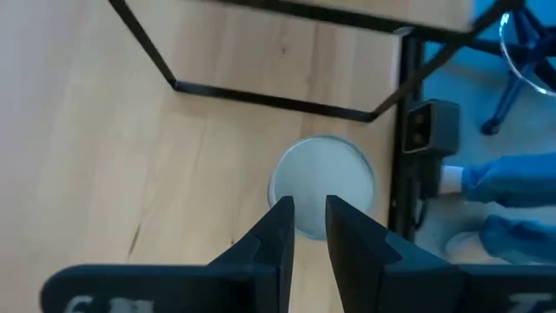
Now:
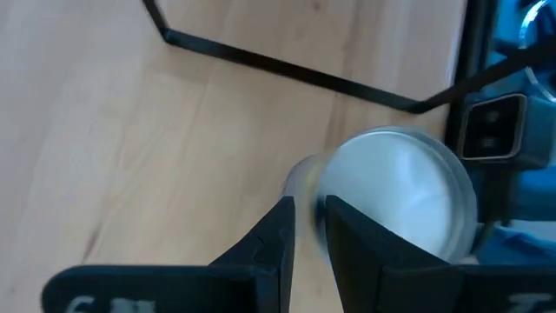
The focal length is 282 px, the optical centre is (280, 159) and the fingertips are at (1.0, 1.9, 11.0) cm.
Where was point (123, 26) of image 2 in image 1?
[143, 82]
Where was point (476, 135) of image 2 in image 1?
[411, 133]
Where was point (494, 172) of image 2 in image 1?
[424, 160]
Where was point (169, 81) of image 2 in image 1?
[180, 118]
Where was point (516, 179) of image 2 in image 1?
[439, 163]
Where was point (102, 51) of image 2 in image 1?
[130, 101]
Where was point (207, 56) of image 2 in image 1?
[206, 97]
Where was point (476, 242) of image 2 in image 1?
[420, 215]
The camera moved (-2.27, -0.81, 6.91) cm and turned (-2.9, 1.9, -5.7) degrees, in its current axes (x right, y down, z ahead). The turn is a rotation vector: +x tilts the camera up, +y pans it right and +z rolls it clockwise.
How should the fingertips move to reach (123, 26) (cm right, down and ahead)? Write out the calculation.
In image 1: (143, 82)
Lens distortion: small
With the camera's turn undone = (143, 82) rotated by (2.9, -1.9, 5.7) degrees = (138, 51)
Disparity in y = 51 - 26 = 25 px
Pixels from centre = 51 - 159 = -108 px
Depth = (focal length * move down - pixels from centre * move ahead) / disparity = (282 * (-0.81) - (-108) * 6.91) / 25 = (-228.42 - (-746.28)) / 25 = 517.86 / 25 = 20.7 cm
Right of the camera ~ -11.7 cm
Down from the camera ~ -9.9 cm
From the fingertips = (right, down, depth) - fingertips = (-11.7, -9.9, 20.7) - (1.0, 1.9, 11.0) = (-12.7, -11.8, 9.7) cm
Would closing now pinch that exact spot? no
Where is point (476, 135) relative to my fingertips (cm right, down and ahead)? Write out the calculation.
In image 1: (411, 133)
Lens distortion: small
With the camera's turn undone = (411, 133) rotated by (2.9, -1.9, 5.7) degrees = (403, 132)
Disparity in x = 403 - 476 = -73 px
Pixels from centre = 403 - 280 = 123 px
Depth = (focal length * move right - pixels from centre * move ahead) / disparity = (282 * (-2.27) - 123 * 6.91) / (-73) = (-640.14 - 849.93) / (-73) = -1490.07 / (-73) = 20.4 cm
Right of the camera ~ 14.4 cm
Down from the camera ~ -1.8 cm
From the fingertips = (right, down, depth) - fingertips = (14.4, -1.8, 20.4) - (1.0, 1.9, 11.0) = (13.4, -3.7, 9.4) cm
Would closing now pinch that exact spot? no
